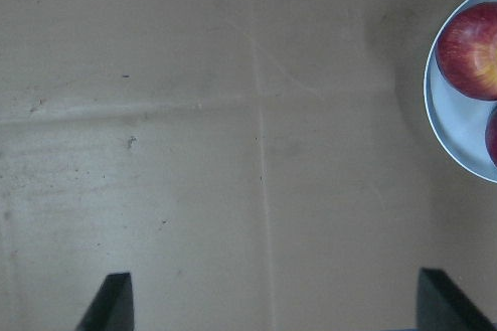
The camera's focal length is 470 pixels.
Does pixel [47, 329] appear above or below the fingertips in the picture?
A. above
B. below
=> B.
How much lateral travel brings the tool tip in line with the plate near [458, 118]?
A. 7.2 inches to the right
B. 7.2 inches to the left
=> A.
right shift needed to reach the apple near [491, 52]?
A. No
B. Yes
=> B.
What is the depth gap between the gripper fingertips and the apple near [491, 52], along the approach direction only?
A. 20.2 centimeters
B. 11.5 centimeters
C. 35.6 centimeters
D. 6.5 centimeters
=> A.
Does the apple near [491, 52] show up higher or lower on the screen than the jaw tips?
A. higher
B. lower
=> A.
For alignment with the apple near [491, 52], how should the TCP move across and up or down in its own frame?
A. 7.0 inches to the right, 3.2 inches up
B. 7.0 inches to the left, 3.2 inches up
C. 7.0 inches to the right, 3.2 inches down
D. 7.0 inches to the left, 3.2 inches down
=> A.
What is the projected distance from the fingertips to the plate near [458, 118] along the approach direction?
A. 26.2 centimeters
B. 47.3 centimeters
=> A.
